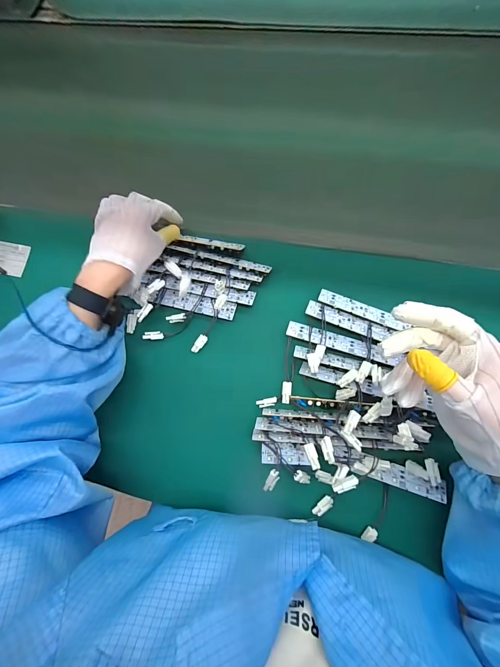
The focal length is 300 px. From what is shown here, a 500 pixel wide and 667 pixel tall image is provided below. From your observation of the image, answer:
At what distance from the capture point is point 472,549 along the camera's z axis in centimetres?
28.1

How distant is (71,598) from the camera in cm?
20.5

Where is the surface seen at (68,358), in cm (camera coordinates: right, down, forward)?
(-18.6, 2.5, 30.5)

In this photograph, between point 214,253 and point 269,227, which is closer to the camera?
point 214,253

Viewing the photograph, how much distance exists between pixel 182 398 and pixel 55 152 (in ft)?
2.07

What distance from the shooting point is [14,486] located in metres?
0.26

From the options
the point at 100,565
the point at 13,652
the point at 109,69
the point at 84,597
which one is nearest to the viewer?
the point at 13,652

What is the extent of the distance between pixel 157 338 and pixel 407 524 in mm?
372

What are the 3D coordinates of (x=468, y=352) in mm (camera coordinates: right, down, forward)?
(172, 15, 233)

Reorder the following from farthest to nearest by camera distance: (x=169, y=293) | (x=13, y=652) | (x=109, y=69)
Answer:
(x=109, y=69)
(x=169, y=293)
(x=13, y=652)

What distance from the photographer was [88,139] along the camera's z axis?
69.7 cm

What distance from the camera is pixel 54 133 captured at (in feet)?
2.07

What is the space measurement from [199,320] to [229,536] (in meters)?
0.25

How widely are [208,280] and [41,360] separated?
20.9cm

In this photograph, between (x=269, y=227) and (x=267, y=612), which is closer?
(x=267, y=612)

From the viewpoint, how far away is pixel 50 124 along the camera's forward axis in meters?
0.62

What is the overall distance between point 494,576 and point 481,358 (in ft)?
0.68

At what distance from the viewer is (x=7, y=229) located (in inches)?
21.89

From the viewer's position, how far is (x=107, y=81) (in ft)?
2.24

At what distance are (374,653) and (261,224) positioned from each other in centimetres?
52.2

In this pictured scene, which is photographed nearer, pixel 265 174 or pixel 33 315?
pixel 33 315

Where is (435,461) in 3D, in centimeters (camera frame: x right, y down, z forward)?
(20.1, 13.8, 32.1)

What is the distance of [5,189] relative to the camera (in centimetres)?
55.9
